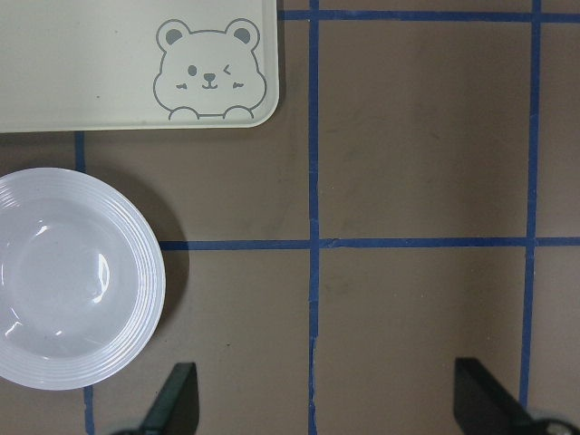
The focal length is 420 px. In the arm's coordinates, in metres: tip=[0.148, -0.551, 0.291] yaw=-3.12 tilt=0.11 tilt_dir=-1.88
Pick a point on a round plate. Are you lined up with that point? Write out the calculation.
Round plate: at (83, 272)
Going straight down, the gripper lands at: (294, 268)
Gap right in the image ≈ -0.225 m
Gap up in the image ≈ 0.004 m
Image right, in the arm's axes = (cos(yaw), sin(yaw)) = (cos(-3.12), sin(-3.12)) = (-1.000, -0.022)
Image up, in the arm's axes = (-sin(yaw), cos(yaw)) = (0.022, -1.000)
Move = gap right * image right + gap up * image up = -0.225 * (-1.000, -0.022) + 0.004 * (0.022, -1.000) = (0.225, 0.001) m
Goal = tip + move = (0.148, -0.551) + (0.225, 0.001) = (0.373, -0.550) m
Distance to move = sqrt(0.225^2 + 0.001^2) = 0.225 m
Lined up (within 0.02 m)? 0.225 >= 0.02, so no
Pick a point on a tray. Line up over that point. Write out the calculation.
Tray: at (105, 63)
Going straight down, the gripper lands at: (294, 268)
Gap right in the image ≈ -0.189 m
Gap up in the image ≈ 0.219 m
Image right, in the arm's axes = (cos(yaw), sin(yaw)) = (cos(-3.12), sin(-3.12)) = (-1.000, -0.022)
Image up, in the arm's axes = (-sin(yaw), cos(yaw)) = (0.022, -1.000)
Move = gap right * image right + gap up * image up = -0.189 * (-1.000, -0.022) + 0.219 * (0.022, -1.000) = (0.194, -0.215) m
Goal = tip + move = (0.148, -0.551) + (0.194, -0.215) = (0.342, -0.766) m
Distance to move = sqrt(0.194^2 + (-0.215)^2) = 0.290 m
Lined up to begin with (within 0.02 m)? 0.290 >= 0.02, so no
